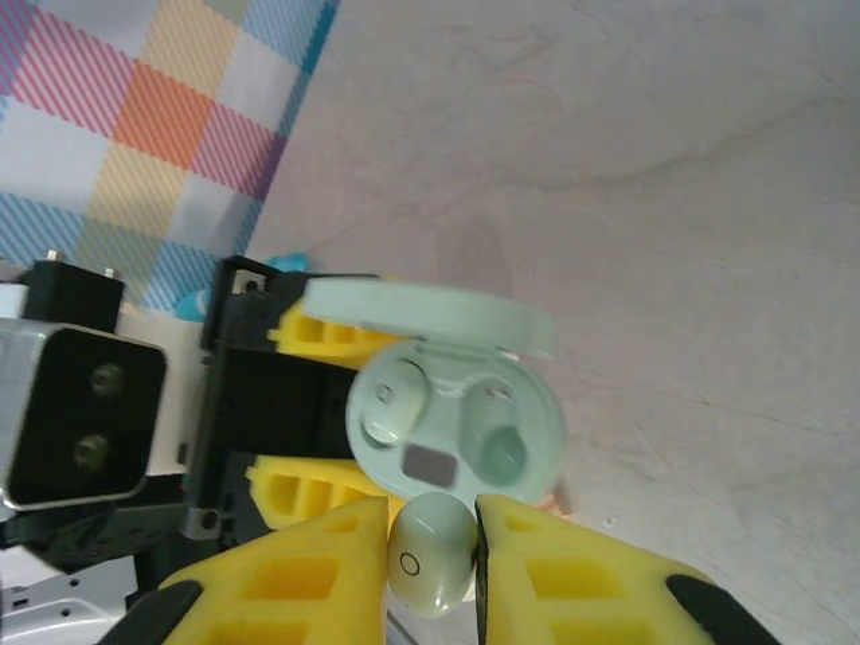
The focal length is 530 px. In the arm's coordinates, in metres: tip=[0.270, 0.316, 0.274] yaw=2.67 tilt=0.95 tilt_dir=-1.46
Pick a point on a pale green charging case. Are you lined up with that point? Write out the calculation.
Pale green charging case: at (457, 419)
Spot straight below the gripper: (432, 523)
Gap right in the picture ~ -0.013 m, after correcting for the viewing angle (in raw pixels, the point is right of the landing spot)
Gap up in the picture ~ 0.021 m
Picture right, in the arm's axes = (cos(yaw), sin(yaw)) = (cos(2.67), sin(2.67)) = (-0.891, 0.454)
Picture up, in the arm's axes = (-sin(yaw), cos(yaw)) = (-0.454, -0.891)
Move = gap right * picture right + gap up * picture up = -0.013 * (-0.891, 0.454) + 0.021 * (-0.454, -0.891) = (0.002, -0.025) m
Target = tip + move = (0.270, 0.316) + (0.002, -0.025) = (0.272, 0.291) m
Distance to move = sqrt(0.002**2 + (-0.025)**2) = 0.025 m
Lined up (within 0.02 m)? 0.025 >= 0.02, so no
